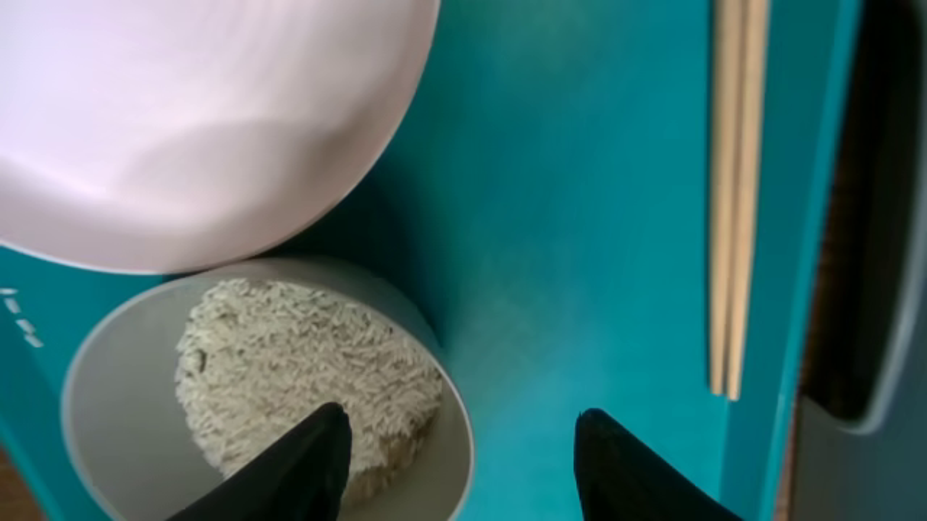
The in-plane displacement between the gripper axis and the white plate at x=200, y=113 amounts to 0.083 m to the left and 0.050 m up.
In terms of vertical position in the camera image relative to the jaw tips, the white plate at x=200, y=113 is further up.
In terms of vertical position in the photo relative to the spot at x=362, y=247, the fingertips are further down.
